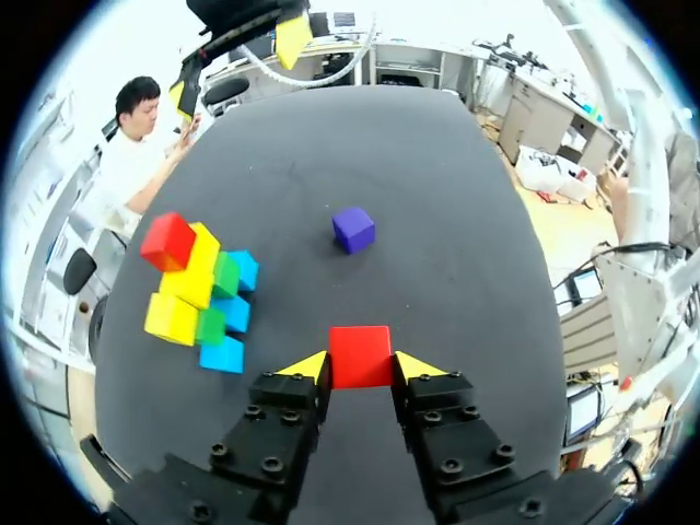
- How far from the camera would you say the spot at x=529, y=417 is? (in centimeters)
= 14.2
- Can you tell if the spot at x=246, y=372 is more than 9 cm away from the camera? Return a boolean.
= true
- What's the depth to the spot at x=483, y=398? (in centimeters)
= 16.1
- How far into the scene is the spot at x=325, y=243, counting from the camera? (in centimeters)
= 24.5
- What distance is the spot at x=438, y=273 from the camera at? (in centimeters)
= 22.2
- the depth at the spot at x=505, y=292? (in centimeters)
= 20.7
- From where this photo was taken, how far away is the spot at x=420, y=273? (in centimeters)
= 22.3
